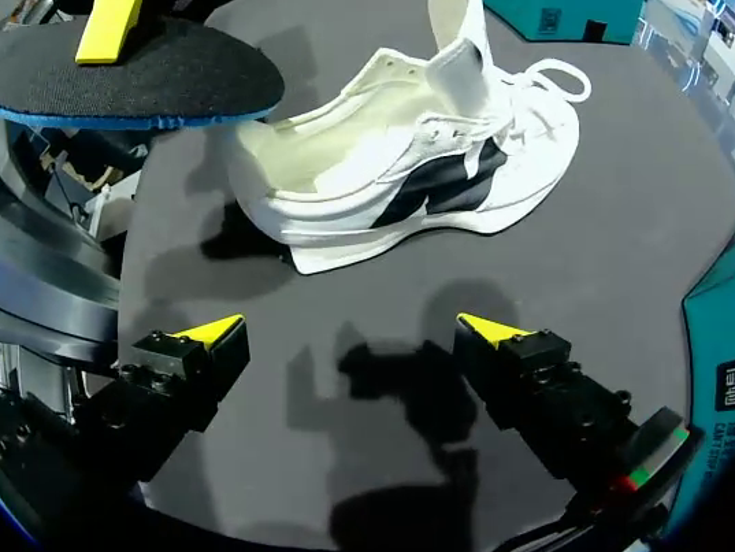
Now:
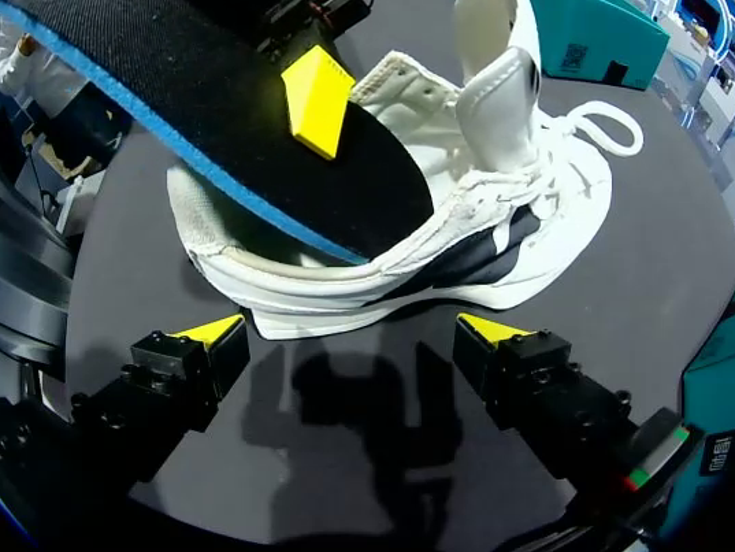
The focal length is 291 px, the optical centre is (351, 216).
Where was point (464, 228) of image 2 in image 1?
[428, 151]
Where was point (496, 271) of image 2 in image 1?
[474, 198]
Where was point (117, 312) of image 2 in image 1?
[168, 283]
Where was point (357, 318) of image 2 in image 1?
[372, 245]
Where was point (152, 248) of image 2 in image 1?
[197, 224]
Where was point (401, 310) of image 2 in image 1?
[407, 238]
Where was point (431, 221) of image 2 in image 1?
[404, 152]
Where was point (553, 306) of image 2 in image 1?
[537, 232]
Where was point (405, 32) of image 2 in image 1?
[394, 16]
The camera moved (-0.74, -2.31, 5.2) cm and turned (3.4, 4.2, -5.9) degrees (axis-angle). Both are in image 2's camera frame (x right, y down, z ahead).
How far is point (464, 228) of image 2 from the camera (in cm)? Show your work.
In image 1: (428, 151)
Lens distortion: small
Corrected for the turn = (428, 151) rotated by (-3.4, -4.2, 5.9) degrees = (410, 177)
Shift in x = 410 − 464 = -54 px
Pixels from centre = 410 − 351 = 59 px
Depth = (focal length × move right − pixels from centre × move ahead) / shift = (291 × (-0.74) − 59 × 5.2) / (-54) = (-215.34 − 306.8) / (-54) = -522.14 / (-54) = 9.7 cm
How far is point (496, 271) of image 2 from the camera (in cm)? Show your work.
In image 1: (474, 198)
Lens distortion: too large to triangulate
Estimated depth ≈ 14.2 cm
